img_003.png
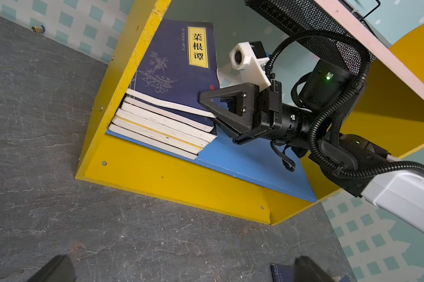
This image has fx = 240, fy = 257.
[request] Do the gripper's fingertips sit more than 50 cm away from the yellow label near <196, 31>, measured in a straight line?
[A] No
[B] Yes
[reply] [A] No
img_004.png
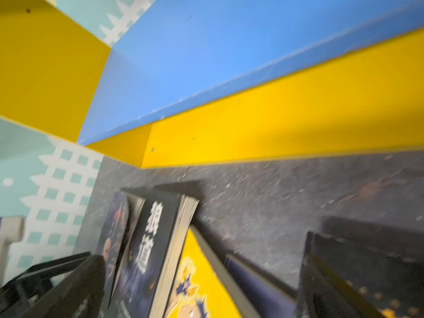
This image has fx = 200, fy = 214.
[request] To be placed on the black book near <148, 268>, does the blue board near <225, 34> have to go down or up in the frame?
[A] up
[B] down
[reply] [B] down
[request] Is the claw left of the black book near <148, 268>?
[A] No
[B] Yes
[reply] [A] No
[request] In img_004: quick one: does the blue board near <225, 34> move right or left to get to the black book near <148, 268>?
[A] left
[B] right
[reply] [A] left
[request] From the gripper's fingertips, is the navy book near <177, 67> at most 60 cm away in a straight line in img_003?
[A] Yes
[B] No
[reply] [A] Yes
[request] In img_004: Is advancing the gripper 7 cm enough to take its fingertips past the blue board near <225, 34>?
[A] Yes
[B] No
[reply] [B] No
